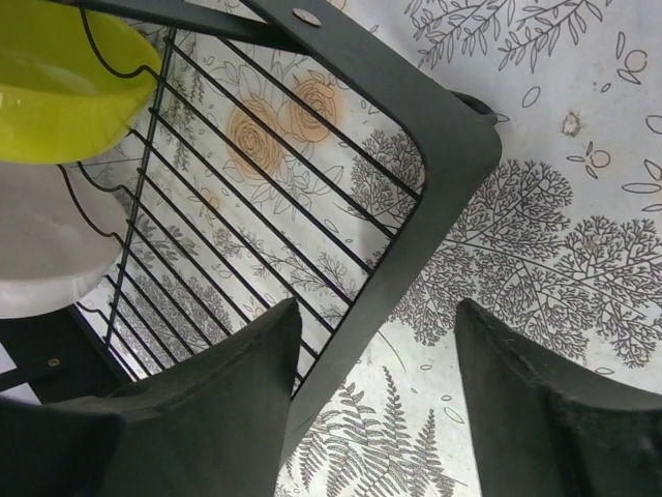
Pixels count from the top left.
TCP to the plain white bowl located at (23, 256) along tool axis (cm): 6.5
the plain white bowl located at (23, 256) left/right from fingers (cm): 18.5 to the left
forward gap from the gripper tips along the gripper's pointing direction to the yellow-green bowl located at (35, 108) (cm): 7.5
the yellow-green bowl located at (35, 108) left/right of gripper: left
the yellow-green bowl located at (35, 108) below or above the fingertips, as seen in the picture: above
